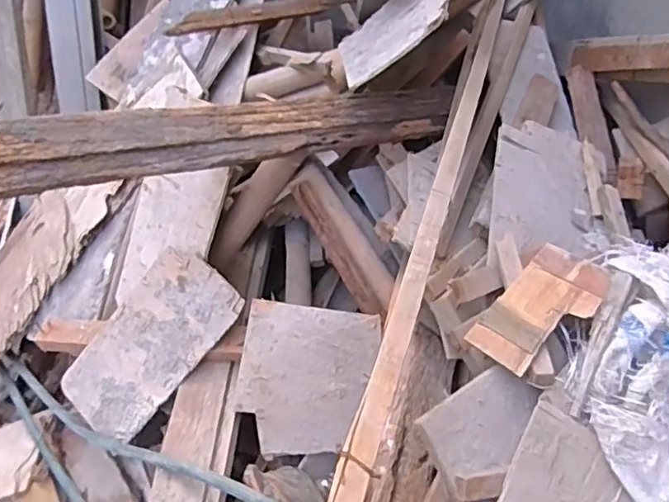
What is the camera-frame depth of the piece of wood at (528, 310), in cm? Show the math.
Edge pixels: (588, 261), (496, 362)
True size across the view ≈ 19.0 cm
Apparent size = √((588 − 496)² + (362 − 261)²) = 137 px
Focal length ≈ 580 px
Distance from the camera = focal length × true size ÷ apparent size = 580 × 19.0 ÷ 137 = 80.4 cm
